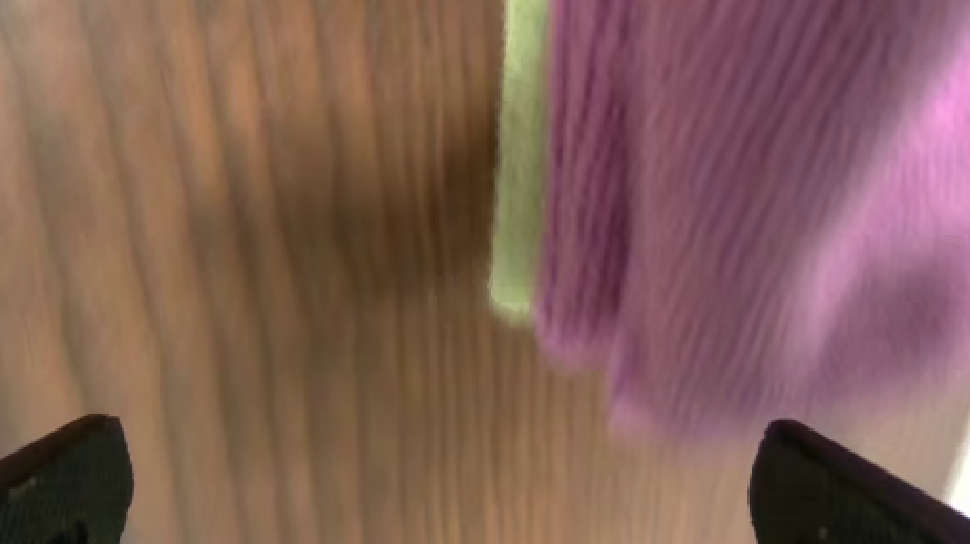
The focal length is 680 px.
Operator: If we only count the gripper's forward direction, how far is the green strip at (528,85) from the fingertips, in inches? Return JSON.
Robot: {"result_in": 2.8}
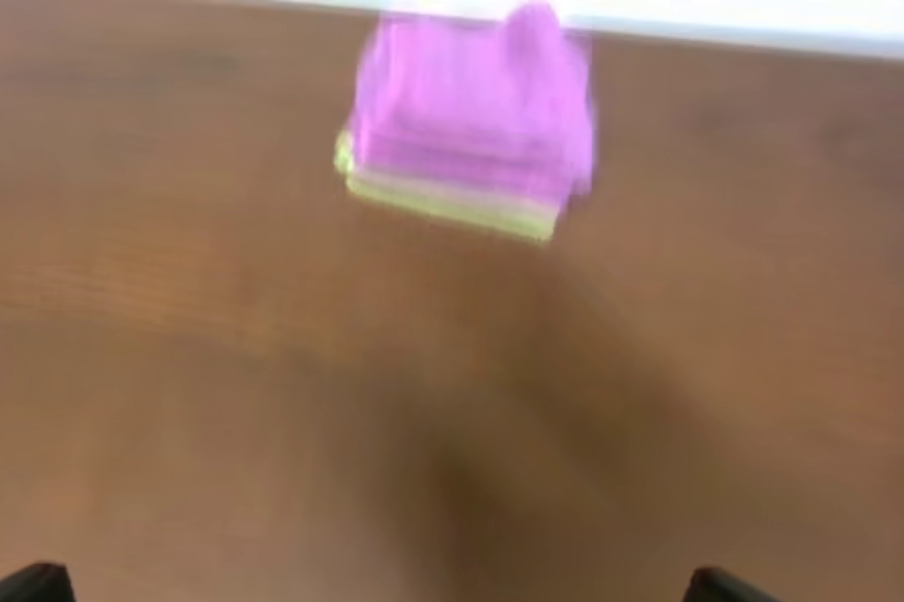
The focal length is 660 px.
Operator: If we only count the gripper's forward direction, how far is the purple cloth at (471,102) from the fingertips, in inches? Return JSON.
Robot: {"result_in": 16.6}
